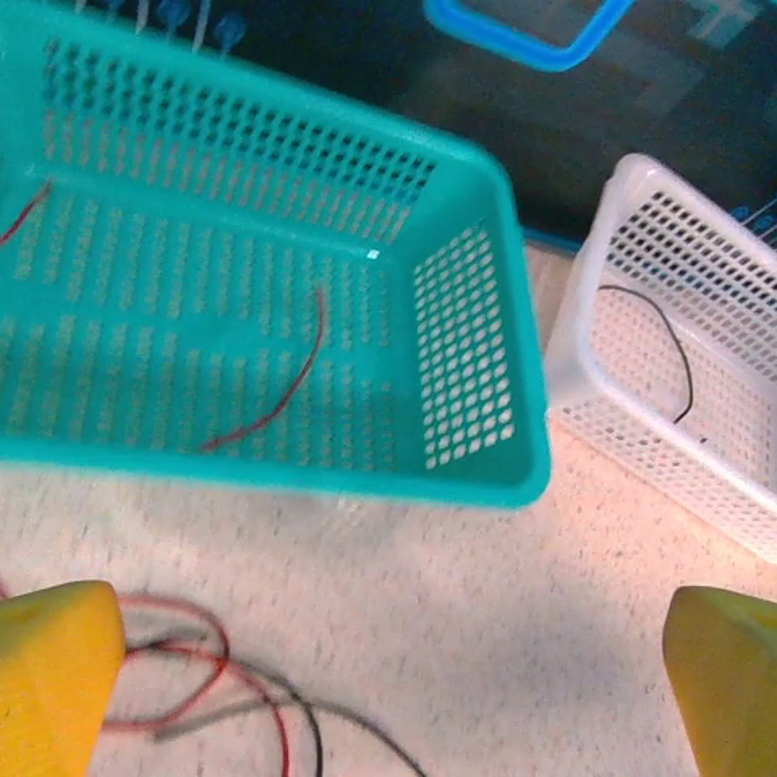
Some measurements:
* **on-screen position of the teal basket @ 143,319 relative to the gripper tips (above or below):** above
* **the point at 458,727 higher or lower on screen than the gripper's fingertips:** lower
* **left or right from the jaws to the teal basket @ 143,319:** left
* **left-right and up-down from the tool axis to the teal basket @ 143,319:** 158 mm to the left / 70 mm down
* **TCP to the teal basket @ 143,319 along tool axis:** 304 mm
